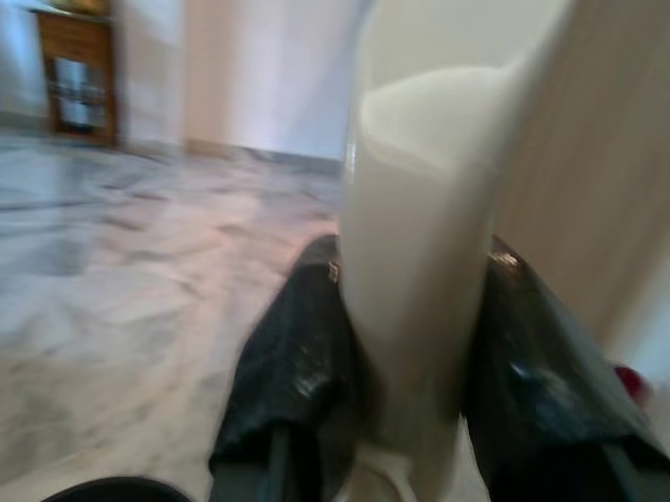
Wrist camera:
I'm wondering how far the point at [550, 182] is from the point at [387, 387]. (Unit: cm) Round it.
~89 cm
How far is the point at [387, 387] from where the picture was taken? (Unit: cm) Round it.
~6 cm
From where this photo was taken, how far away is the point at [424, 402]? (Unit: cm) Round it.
~6 cm
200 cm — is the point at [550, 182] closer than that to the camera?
Yes
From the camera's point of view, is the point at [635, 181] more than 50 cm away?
Yes
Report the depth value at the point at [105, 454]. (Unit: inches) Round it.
~34 in
